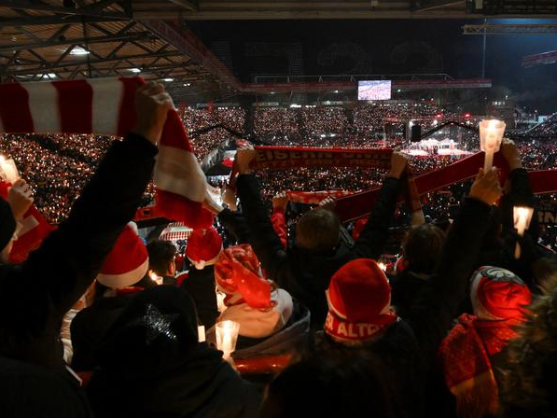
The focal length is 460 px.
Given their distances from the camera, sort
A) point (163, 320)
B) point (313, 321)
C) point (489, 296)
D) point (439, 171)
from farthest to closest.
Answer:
1. point (439, 171)
2. point (313, 321)
3. point (489, 296)
4. point (163, 320)

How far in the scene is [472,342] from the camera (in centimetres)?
205

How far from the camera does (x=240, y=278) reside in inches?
97.2

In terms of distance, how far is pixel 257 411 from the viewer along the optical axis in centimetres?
167

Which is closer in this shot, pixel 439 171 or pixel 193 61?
pixel 439 171

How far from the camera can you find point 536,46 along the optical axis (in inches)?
1872

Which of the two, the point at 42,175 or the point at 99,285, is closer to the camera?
the point at 99,285

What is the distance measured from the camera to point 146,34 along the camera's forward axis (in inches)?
375

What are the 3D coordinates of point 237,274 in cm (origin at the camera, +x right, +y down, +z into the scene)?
(-21, 35, 249)

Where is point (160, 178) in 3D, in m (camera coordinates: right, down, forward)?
(-0.56, -0.15, 2.26)

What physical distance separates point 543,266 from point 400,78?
128 feet

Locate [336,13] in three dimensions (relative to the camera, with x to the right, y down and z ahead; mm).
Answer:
(906, -3024, 6933)

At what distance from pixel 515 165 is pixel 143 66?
14135mm

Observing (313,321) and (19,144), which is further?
(19,144)

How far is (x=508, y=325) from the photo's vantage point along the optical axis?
6.63ft

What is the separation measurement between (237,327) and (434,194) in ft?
29.5

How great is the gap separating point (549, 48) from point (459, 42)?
15986 mm

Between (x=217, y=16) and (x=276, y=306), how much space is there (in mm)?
5882

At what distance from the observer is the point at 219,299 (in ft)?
11.1

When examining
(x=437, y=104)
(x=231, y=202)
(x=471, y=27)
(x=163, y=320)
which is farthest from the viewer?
(x=437, y=104)

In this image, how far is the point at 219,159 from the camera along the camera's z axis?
26.3m

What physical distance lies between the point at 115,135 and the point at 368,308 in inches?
59.6

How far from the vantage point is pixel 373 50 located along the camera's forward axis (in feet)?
127
